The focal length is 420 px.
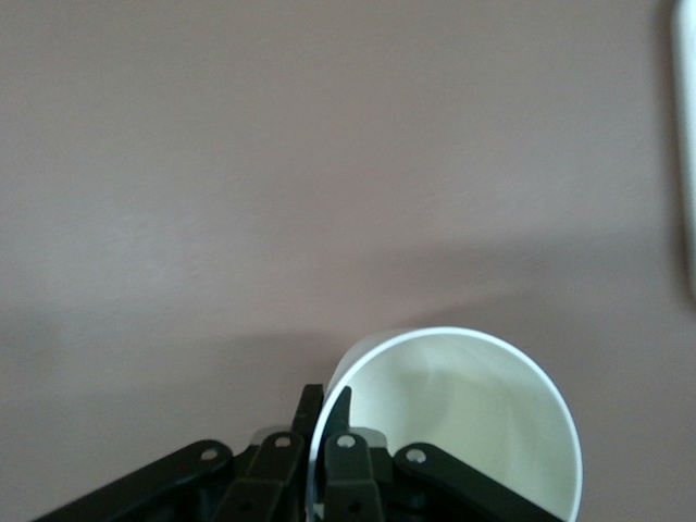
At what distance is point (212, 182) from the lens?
0.249 meters

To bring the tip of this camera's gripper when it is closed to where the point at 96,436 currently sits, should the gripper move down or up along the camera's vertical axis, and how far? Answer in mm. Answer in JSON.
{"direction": "down", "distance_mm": 39}

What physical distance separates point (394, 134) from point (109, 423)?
9.53 inches

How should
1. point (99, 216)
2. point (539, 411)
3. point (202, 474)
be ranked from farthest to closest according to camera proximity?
point (99, 216) > point (539, 411) > point (202, 474)

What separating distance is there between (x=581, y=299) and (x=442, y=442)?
138mm

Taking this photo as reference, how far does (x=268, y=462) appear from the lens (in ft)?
0.363

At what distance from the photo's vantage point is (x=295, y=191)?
251 millimetres

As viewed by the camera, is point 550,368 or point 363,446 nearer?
point 363,446

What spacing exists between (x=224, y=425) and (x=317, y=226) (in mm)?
131

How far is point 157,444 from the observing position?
9.81 inches

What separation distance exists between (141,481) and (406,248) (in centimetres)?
18.6

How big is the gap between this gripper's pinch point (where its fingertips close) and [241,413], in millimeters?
106

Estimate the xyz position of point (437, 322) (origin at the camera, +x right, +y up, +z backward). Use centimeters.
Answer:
(5.2, -3.5, -25.7)

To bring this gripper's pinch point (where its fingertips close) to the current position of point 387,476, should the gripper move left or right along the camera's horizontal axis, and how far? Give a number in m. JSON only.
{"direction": "right", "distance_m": 0.020}

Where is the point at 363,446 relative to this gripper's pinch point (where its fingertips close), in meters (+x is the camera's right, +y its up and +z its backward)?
(0.014, 0.012, 0.047)

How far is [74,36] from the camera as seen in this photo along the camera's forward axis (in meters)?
0.244

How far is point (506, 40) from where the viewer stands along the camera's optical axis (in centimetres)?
25.6

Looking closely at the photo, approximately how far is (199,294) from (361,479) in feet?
0.585

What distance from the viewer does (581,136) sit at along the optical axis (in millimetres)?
259

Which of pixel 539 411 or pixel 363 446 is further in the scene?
pixel 539 411

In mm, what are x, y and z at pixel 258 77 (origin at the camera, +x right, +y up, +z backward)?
(-55, 112, -249)

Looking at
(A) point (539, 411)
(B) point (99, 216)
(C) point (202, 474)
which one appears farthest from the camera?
(B) point (99, 216)

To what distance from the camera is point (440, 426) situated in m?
0.192

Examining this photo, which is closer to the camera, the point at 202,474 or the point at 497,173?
the point at 202,474

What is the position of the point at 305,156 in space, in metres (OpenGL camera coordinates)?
(-0.028, 0.065, -0.251)

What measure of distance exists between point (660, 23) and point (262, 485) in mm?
336

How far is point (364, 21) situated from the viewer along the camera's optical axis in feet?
0.827
